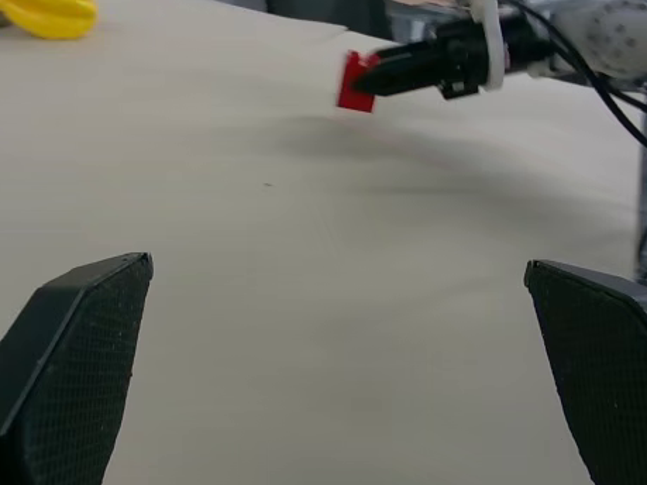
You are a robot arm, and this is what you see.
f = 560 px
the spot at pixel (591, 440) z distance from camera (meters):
0.08
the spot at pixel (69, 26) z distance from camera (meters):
0.62
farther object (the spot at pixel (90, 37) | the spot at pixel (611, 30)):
spot at pixel (90, 37)
